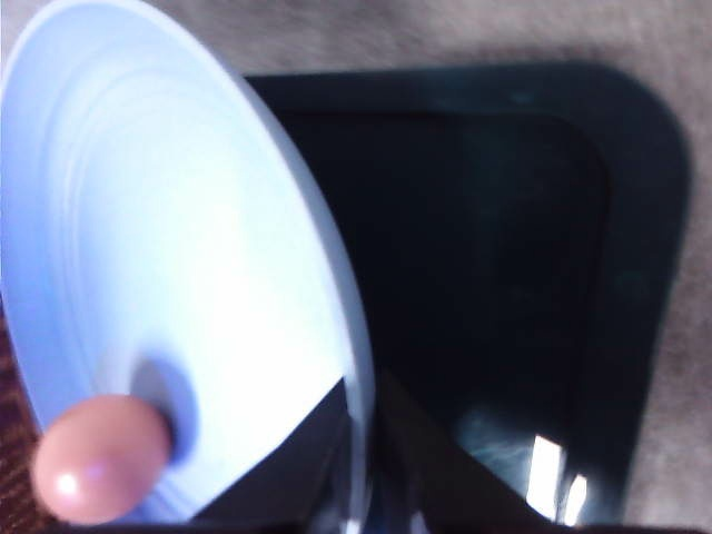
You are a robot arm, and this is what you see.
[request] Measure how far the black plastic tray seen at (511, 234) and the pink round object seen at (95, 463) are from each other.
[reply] 6.1 in.
